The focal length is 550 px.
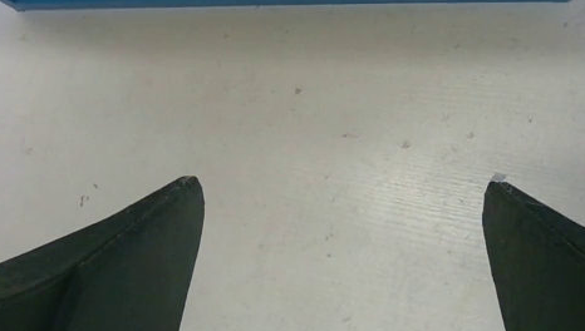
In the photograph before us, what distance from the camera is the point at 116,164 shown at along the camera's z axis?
460mm

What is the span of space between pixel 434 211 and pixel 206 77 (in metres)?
0.213

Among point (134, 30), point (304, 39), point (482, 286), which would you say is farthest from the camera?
point (134, 30)

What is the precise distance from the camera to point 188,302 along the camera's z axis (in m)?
0.402

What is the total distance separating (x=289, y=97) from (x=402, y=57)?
0.292 ft

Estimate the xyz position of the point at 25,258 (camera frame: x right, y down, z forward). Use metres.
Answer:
(-0.044, 0.015, 0.097)

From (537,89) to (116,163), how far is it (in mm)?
328

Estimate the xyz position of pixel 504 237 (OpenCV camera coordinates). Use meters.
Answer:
(0.051, 0.017, 0.127)

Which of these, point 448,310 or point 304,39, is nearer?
point 448,310

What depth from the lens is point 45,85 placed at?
0.516 metres

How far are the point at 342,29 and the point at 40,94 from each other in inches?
11.41

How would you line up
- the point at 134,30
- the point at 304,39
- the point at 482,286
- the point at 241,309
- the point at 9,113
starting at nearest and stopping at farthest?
the point at 482,286, the point at 241,309, the point at 304,39, the point at 134,30, the point at 9,113

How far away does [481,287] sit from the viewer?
32.2 centimetres

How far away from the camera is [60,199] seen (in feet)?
1.559

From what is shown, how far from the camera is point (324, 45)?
40.5 centimetres

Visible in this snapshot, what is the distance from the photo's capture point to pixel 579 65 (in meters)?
0.324

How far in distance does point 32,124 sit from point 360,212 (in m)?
0.321

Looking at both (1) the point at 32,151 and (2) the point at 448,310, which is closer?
(2) the point at 448,310

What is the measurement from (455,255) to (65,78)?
37.5cm

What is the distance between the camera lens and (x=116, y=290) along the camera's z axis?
100 millimetres

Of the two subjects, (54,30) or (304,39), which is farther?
(54,30)

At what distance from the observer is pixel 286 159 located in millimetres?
396

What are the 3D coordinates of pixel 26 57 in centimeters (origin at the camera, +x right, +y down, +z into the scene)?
(-24.9, -10.4, 53.6)
